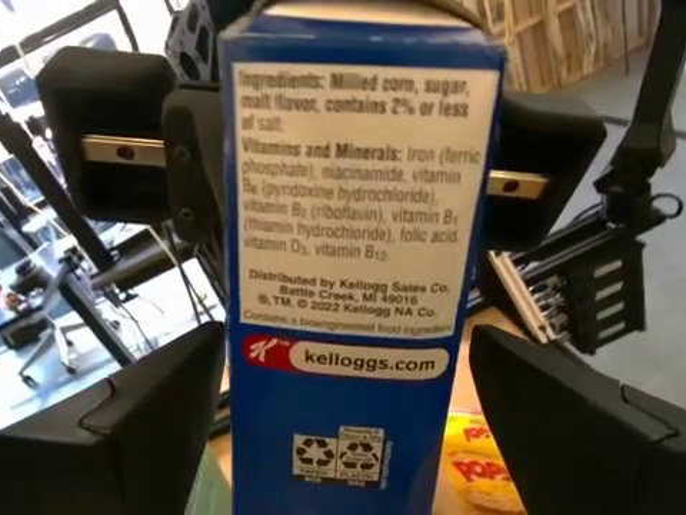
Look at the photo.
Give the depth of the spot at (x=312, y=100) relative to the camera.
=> 0.069 m.
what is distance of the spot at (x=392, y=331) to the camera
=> 0.080 m.
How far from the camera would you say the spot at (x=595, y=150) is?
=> 0.163 m.
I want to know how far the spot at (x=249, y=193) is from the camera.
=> 0.074 m.
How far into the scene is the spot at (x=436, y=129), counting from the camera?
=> 0.069 m.
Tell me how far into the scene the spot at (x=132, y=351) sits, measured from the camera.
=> 2.488 m.
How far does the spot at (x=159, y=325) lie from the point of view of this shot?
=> 2.706 m.
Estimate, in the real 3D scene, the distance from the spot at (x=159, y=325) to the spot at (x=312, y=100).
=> 2.894 m.
